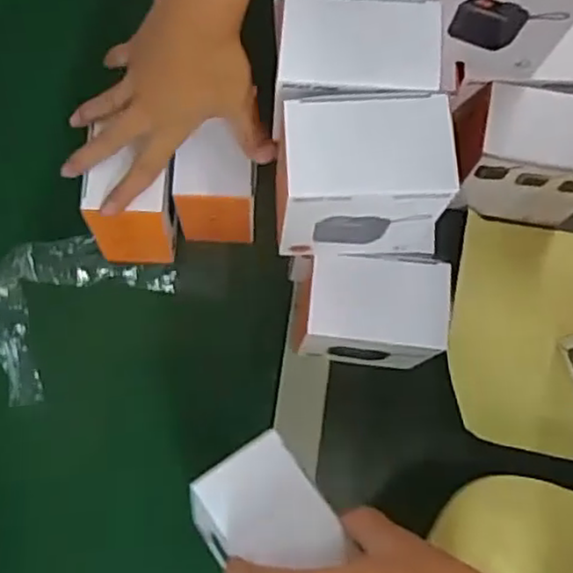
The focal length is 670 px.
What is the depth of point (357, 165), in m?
0.41
